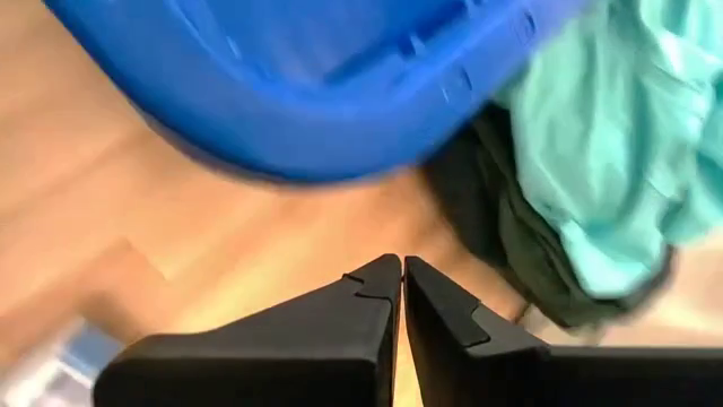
Query: What's the distance between the spot at pixel x=36, y=232 and the spot at pixel x=307, y=208? [m] Tell me briefly.
Result: 0.169 meters
Query: Distance between the spot at pixel x=184, y=188 and the spot at pixel x=141, y=182 please
[m] Tell me briefly.
Result: approx 0.026 meters
Query: Say the depth of the spot at pixel x=232, y=185. [m] Tell me briefly.
Result: The camera is 0.265 meters from the spot at pixel x=232, y=185.
Query: Okay, how far behind the spot at pixel x=36, y=232 does the spot at pixel x=307, y=208 sit? [m] Tell me briefly.
Result: 0.077 meters, approximately.
